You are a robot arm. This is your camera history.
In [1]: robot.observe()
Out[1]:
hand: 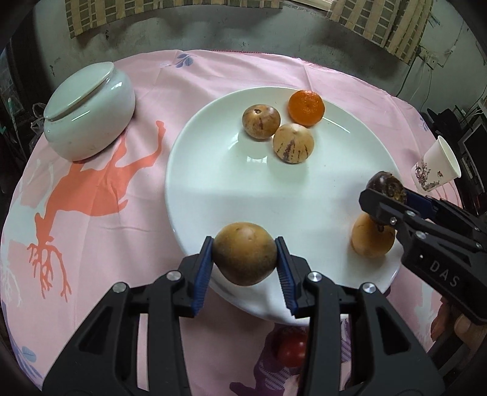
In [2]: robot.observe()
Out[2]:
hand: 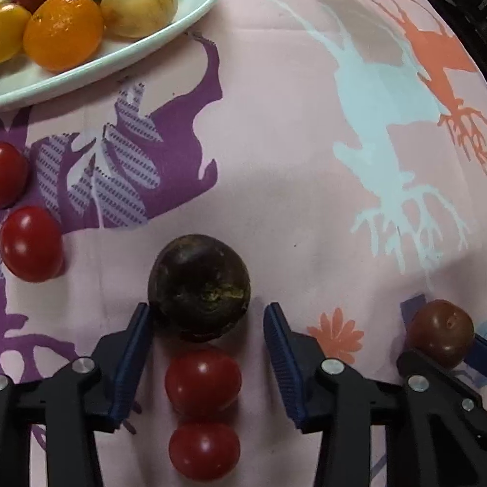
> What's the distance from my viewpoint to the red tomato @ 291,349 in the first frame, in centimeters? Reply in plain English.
The depth of the red tomato @ 291,349 in the first frame is 9.7 centimetres.
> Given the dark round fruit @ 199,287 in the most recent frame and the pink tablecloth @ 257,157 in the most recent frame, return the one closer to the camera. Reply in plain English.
Of the dark round fruit @ 199,287 in the most recent frame and the pink tablecloth @ 257,157 in the most recent frame, the shallower in depth is the dark round fruit.
